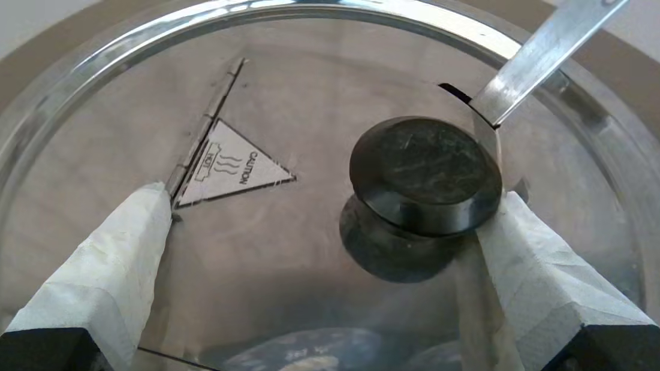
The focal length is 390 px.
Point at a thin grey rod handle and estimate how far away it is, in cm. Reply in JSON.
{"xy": [536, 56], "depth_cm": 14.5}
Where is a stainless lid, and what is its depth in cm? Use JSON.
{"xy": [290, 108], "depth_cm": 16.8}
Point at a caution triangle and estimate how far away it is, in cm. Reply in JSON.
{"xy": [233, 165], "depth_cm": 15.3}
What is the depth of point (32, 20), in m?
0.199
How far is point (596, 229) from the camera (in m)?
0.138
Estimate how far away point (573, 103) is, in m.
0.162
